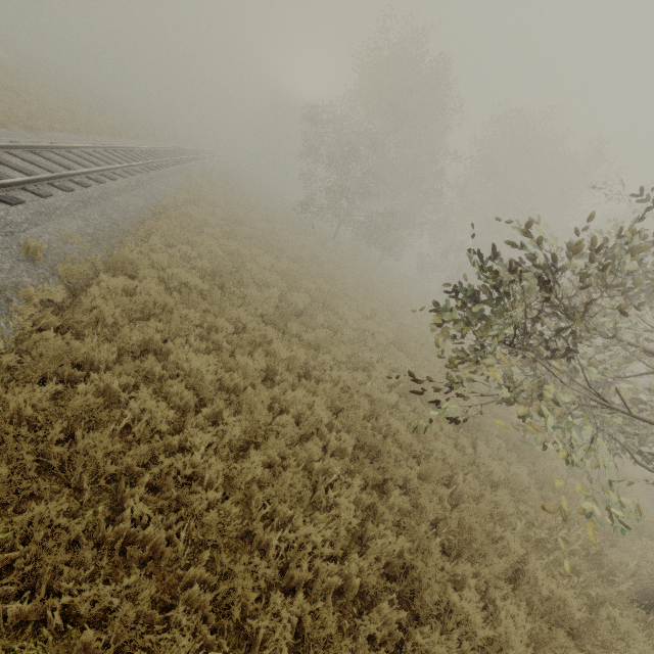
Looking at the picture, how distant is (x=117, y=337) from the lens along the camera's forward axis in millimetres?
5648

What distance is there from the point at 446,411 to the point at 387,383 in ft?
15.9

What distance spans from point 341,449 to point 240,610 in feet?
11.3

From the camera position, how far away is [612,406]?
511 cm

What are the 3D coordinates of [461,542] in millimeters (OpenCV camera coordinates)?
(2218, 3551, 5398)

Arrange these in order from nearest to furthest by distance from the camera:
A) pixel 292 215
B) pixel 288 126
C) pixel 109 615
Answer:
pixel 109 615 < pixel 292 215 < pixel 288 126

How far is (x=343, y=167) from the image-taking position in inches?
1032

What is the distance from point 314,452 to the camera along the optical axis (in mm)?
5699

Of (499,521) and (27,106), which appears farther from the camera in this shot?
(27,106)

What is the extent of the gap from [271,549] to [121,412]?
2862mm

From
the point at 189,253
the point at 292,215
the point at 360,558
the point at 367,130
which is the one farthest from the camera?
the point at 292,215

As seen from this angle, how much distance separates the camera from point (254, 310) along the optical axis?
917 centimetres

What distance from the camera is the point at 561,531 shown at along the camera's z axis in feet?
22.6

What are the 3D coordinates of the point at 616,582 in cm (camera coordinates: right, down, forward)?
(570, 504, 643)

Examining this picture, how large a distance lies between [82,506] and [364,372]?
7.29 m

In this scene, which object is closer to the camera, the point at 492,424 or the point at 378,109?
the point at 492,424

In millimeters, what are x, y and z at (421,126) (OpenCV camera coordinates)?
(7945, -16877, 27484)

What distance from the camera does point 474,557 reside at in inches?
214

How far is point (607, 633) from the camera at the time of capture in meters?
5.23

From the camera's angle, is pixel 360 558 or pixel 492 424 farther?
pixel 492 424
